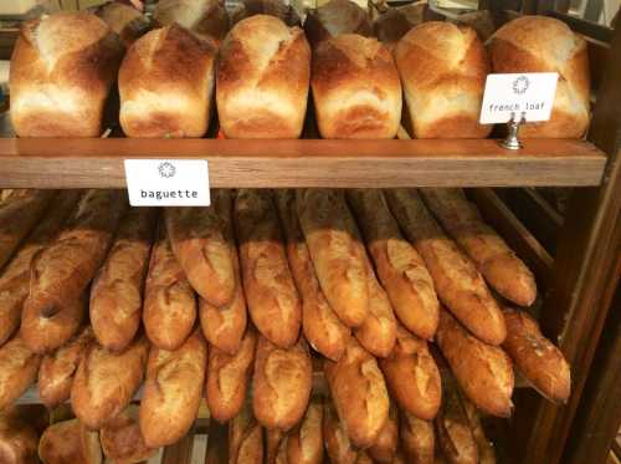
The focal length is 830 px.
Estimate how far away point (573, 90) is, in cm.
95.5
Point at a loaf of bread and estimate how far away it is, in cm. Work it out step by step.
Position in the image: (309, 286)
Edges: (280, 189), (334, 360)
Size in pixels = √((334 - 280)² + (360 - 189)²) = 179 px
Physical size ≈ 22.1 cm
Depth = focal length · physical size / size in pixels = 830 · 22.1 / 179 = 102.5 cm
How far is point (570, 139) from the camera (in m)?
0.965
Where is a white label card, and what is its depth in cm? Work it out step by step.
Position in the image: (168, 182)
Edges: (127, 180), (208, 184)
Size in pixels = √((208 - 127)² + (184 - 180)²) = 81 px
Physical size ≈ 8.8 cm
Depth = focal length · physical size / size in pixels = 830 · 8.8 / 81 = 90.2 cm
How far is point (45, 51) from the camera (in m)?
0.939
